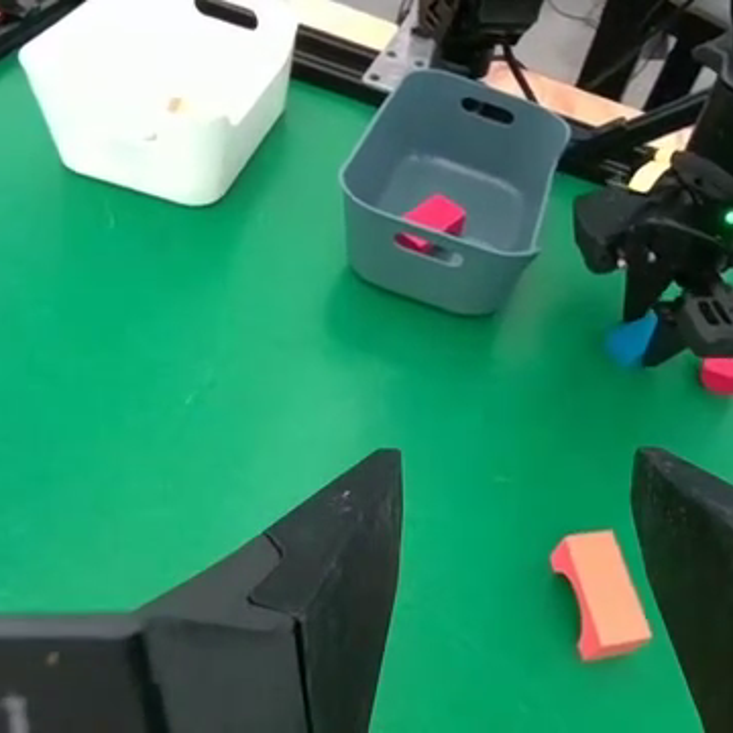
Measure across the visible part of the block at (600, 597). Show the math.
Real size: about 6.4 cm
Edge pixels: (581, 534), (618, 654)
Size in the image = sqrt((618 - 581)^2 + (654 - 534)^2) = 126 px
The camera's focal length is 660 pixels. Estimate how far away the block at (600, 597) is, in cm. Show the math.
Depth = focal length * real size / size in the image = 660 * 6.4 / 126 = 33.5 cm
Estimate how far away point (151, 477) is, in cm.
36.6
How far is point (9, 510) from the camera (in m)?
0.337
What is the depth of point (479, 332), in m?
0.492
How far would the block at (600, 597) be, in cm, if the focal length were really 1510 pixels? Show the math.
Depth = focal length * real size / size in the image = 1510 * 6.4 / 126 = 76.7 cm
